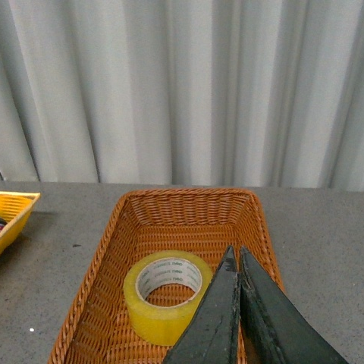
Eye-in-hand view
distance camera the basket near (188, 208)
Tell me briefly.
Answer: 548 mm or so.
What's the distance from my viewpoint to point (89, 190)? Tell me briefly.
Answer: About 700 mm from the camera.
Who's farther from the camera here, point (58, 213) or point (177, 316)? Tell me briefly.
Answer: Point (58, 213) sits farther back.
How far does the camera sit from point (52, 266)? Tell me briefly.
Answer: 492 mm from the camera.
